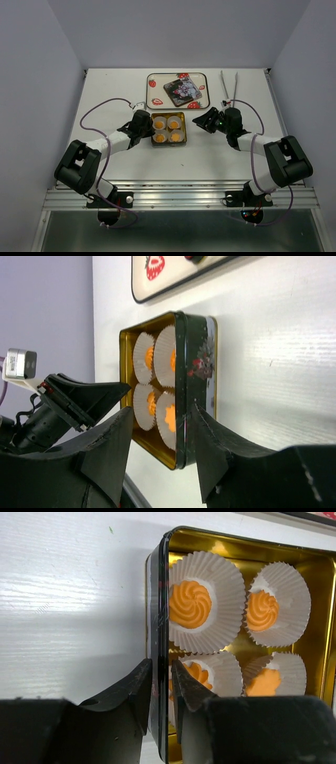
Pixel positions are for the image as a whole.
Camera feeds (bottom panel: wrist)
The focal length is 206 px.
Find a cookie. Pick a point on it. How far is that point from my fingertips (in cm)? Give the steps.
Where the fingertips would meet: pixel (161, 663), depth ≈ 14.9 cm
Cookie: pixel (189, 604), depth ≈ 16.7 cm
Forward = object depth - fingertip depth = 16.7 - 14.9 = 1.8 cm
Right of the fingertips ≈ 2.2 cm
Down from the fingertips ≈ -4.6 cm
Total distance = √(forward² + right² + down²) = √(1.8² + 2.2² + (-4.6)²) = 5.4 cm
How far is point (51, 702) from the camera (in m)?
0.03
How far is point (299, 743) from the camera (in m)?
0.03
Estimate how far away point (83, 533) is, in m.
0.16
